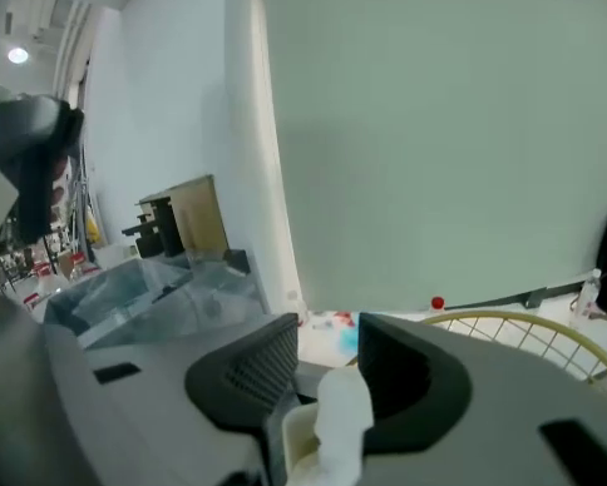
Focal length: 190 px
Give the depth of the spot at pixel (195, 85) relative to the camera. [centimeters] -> 42.6 cm.
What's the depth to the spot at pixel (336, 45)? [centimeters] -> 37.3 cm.
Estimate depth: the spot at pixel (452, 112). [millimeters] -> 341 mm.
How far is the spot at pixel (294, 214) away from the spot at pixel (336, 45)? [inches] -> 21.3 in.
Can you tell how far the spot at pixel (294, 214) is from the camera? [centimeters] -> 59.2 cm.
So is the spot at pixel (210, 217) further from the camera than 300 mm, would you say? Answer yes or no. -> Yes.
